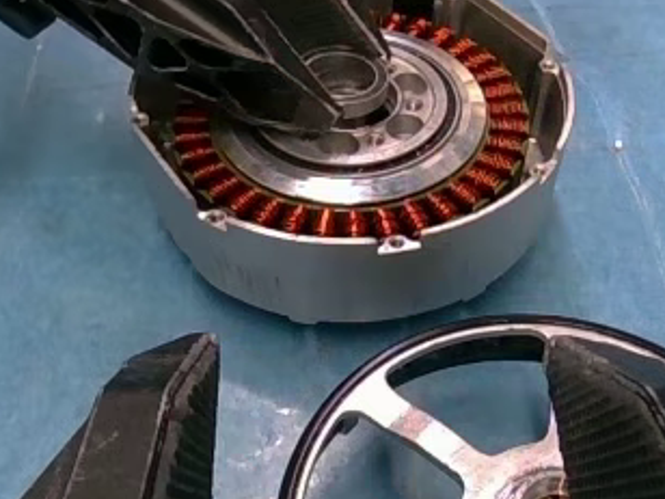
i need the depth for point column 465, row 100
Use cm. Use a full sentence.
Along the camera's viewing axis, point column 465, row 100 is 18.8 cm out.
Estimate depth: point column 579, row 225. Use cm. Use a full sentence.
Relative to the camera, point column 579, row 225 sits at a depth of 20.2 cm.
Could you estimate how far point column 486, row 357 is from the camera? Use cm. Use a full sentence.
From the viewpoint of this photo, point column 486, row 357 is 16.1 cm away.
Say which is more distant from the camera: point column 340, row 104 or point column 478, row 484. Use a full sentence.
Of point column 340, row 104 and point column 478, row 484, the one sitting further away is point column 340, row 104.
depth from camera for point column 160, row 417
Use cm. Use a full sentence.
From where the picture was taken, point column 160, row 417 is about 7.6 cm away.
